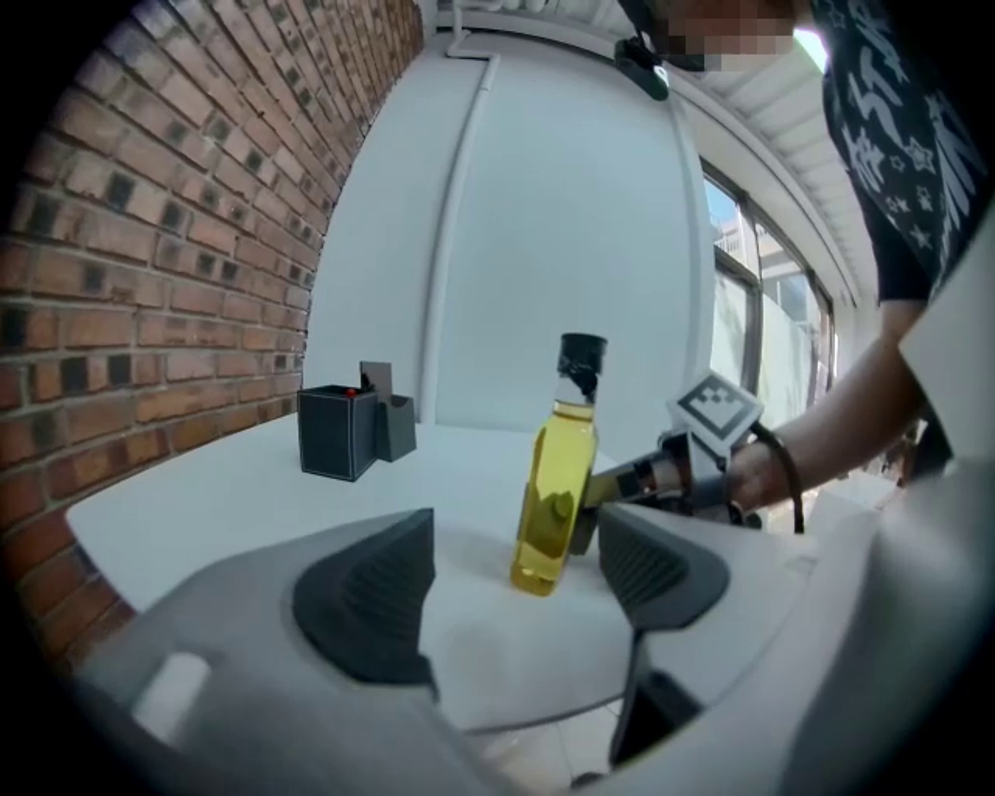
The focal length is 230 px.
| the bottle_width | 1.6 inches. |
| the bottle z-depth | 5.8 inches. |
